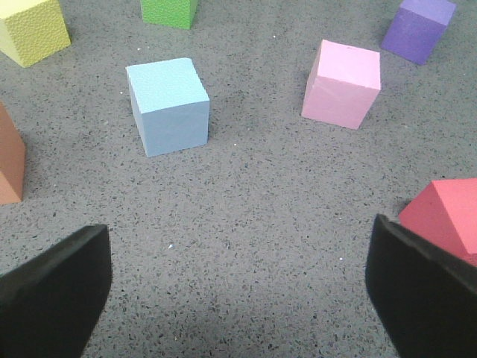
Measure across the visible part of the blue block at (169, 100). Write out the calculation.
Actual size ≈ 8.2 cm
Edges: (162, 61), (179, 149)
Size in pixels = √((179 − 162)² + (149 − 61)²) = 90 px
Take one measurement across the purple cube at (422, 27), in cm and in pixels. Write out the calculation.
Actual size ≈ 5.9 cm
Edges: (396, 15), (441, 37)
Size in pixels = √((441 − 396)² + (37 − 15)²) = 50 px
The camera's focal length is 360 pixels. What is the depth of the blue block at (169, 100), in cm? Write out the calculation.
Depth = focal length × actual size ÷ size in pixels = 360 × 8.2 ÷ 90 = 32.8 cm
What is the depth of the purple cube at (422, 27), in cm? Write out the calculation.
Depth = focal length × actual size ÷ size in pixels = 360 × 5.9 ÷ 50 = 42.5 cm
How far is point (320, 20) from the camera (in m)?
0.515
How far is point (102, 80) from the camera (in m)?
0.395
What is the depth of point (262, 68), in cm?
43.9
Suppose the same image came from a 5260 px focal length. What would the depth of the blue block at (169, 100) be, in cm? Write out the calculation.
Depth = focal length × actual size ÷ size in pixels = 5260 × 8.2 ÷ 90 = 479.2 cm
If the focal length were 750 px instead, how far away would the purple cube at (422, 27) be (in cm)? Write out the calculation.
Depth = focal length × actual size ÷ size in pixels = 750 × 5.9 ÷ 50 = 88.5 cm
